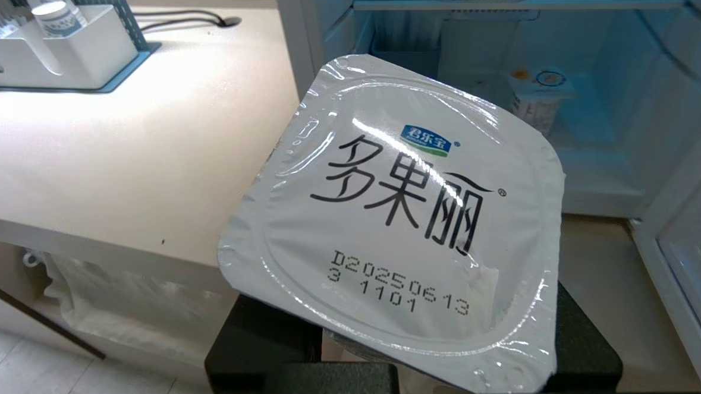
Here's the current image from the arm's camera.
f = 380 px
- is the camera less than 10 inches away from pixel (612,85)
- No
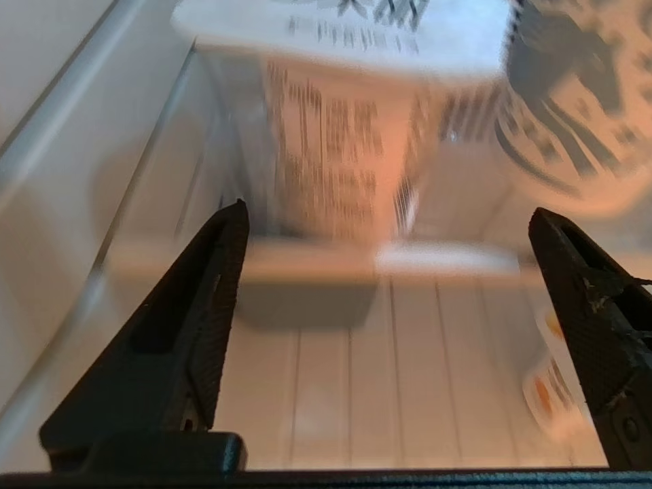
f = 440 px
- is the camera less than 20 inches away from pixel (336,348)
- Yes
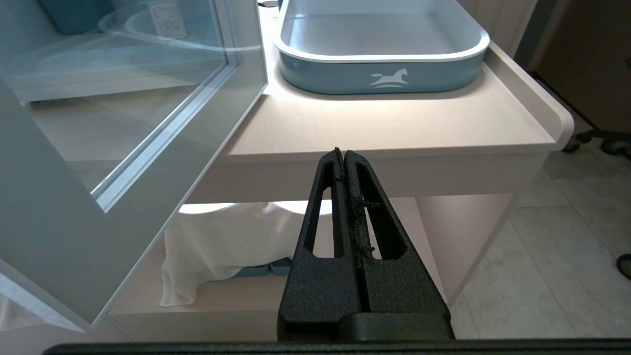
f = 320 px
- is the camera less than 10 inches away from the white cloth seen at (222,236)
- No
